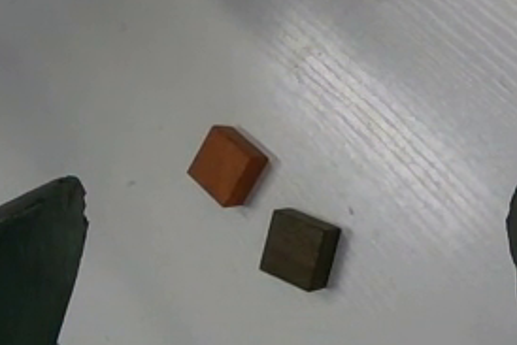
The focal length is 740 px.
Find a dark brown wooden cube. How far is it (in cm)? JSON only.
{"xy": [299, 251], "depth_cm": 33.5}
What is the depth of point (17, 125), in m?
0.462
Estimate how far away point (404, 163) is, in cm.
32.6
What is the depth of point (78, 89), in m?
0.436
